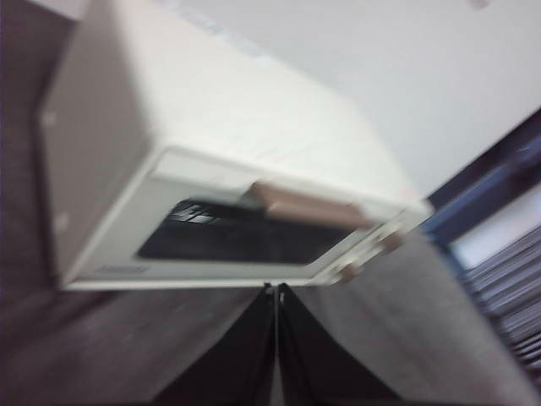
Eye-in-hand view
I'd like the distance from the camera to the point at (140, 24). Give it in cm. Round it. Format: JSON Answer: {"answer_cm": 28}
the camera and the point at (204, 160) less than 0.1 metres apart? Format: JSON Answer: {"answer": false}
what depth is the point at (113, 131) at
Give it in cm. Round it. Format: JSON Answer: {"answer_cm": 26}
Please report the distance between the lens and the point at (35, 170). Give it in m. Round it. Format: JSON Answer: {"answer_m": 0.39}
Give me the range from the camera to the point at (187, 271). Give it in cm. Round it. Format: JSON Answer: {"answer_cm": 37}
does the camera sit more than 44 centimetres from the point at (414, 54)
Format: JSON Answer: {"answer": true}
